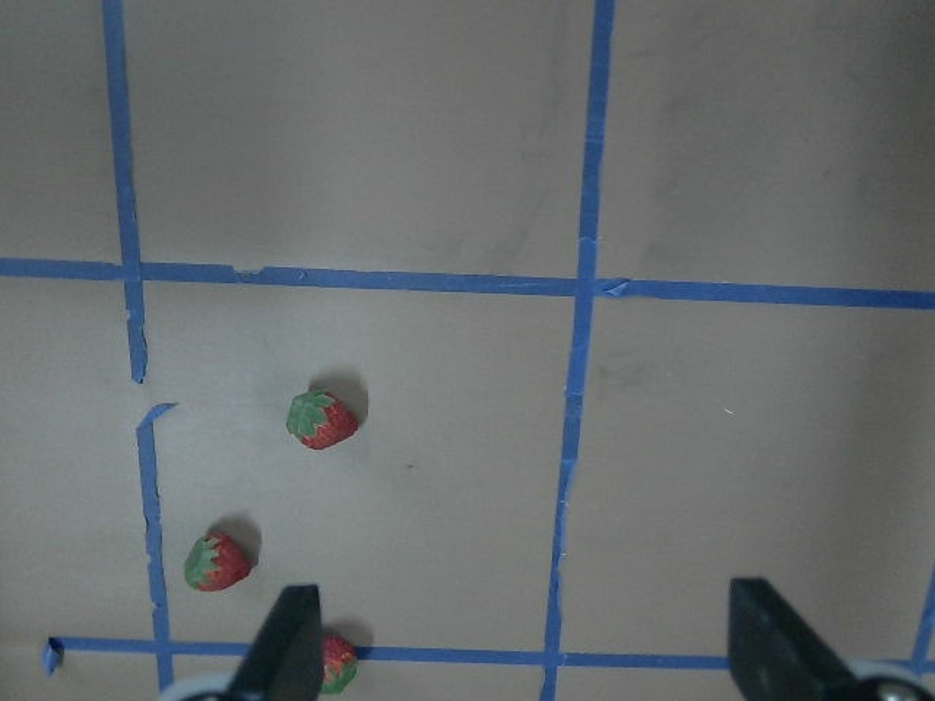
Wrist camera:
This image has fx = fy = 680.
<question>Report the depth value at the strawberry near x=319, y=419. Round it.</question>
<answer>Approximately 36 cm.</answer>
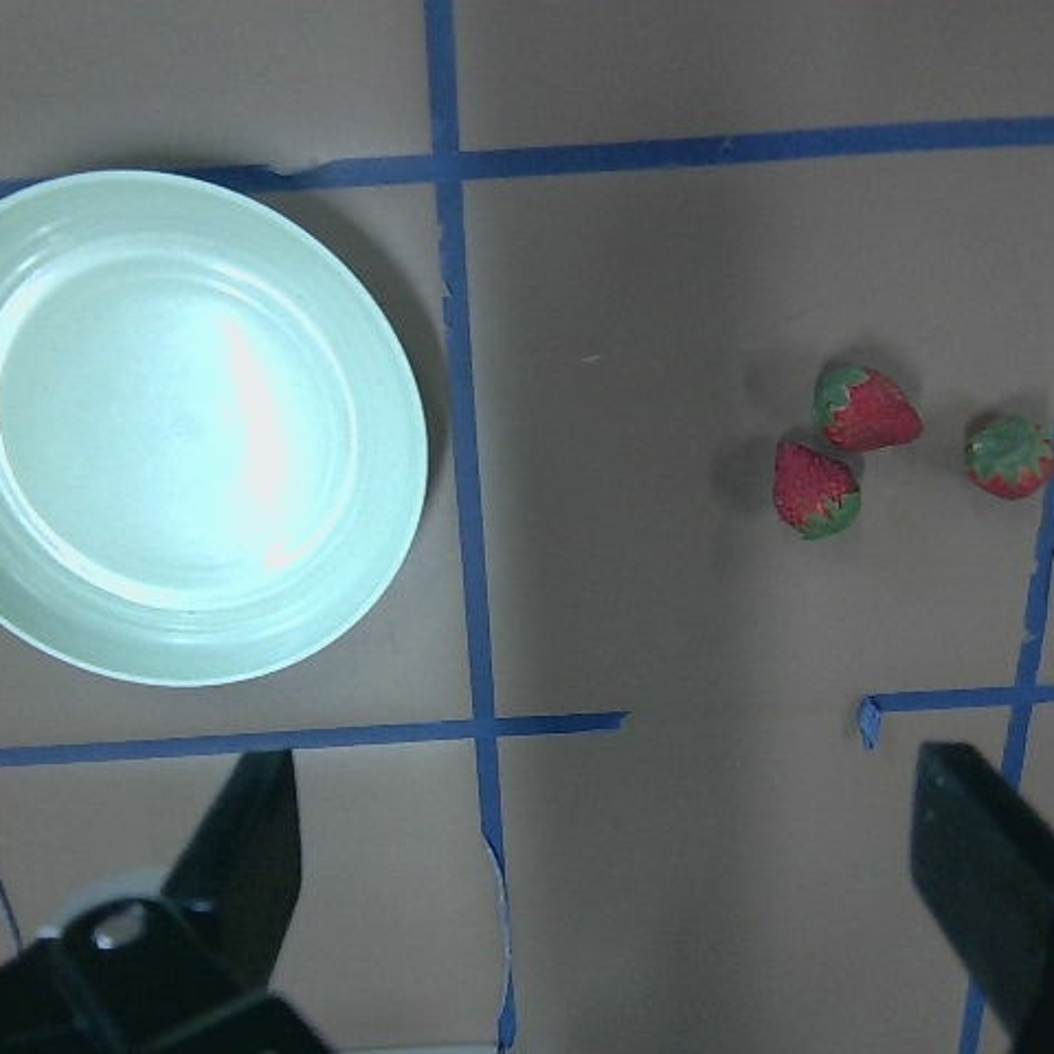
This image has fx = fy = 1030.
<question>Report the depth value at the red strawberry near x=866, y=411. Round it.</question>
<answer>Approximately 37 cm.</answer>
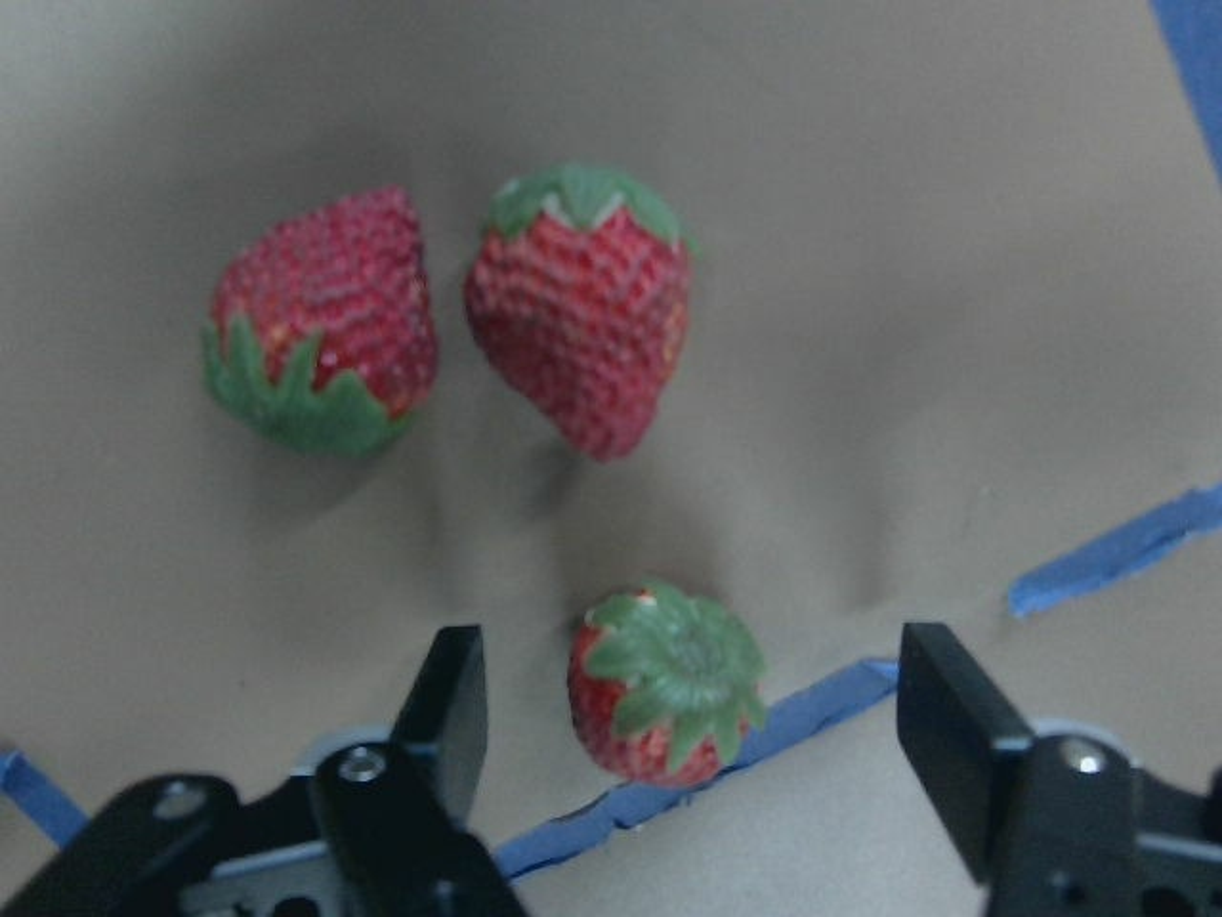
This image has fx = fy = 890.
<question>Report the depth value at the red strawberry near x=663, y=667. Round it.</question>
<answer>Approximately 13 cm.</answer>
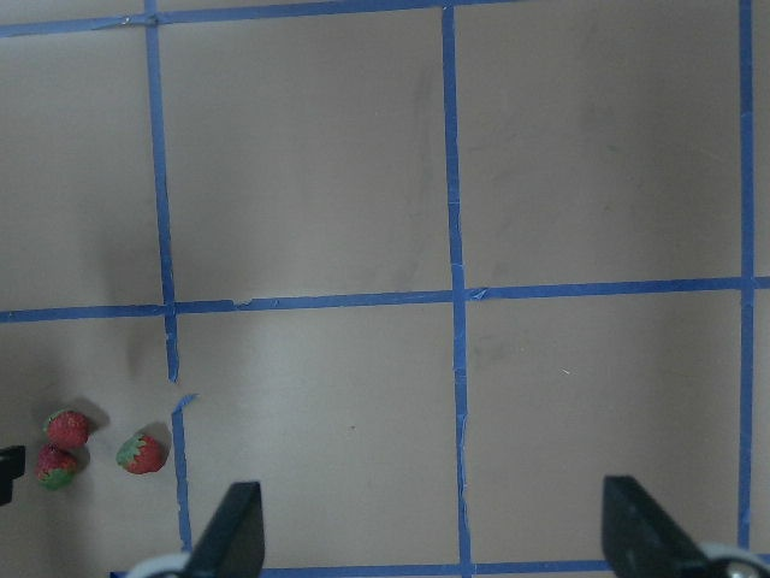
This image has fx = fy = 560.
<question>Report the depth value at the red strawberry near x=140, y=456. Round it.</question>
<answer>Approximately 46 cm.</answer>
